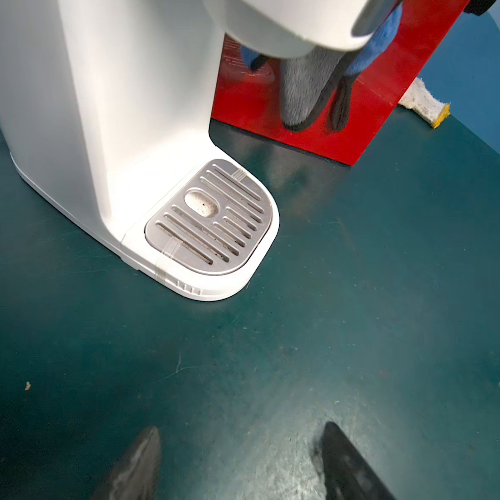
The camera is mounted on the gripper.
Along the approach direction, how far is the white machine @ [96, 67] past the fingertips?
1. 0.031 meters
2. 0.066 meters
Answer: 2
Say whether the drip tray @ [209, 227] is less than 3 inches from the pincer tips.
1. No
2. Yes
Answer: 1
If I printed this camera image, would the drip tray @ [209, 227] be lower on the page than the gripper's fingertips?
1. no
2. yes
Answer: 1
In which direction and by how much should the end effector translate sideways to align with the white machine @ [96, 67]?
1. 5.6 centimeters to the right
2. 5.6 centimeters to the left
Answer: 2
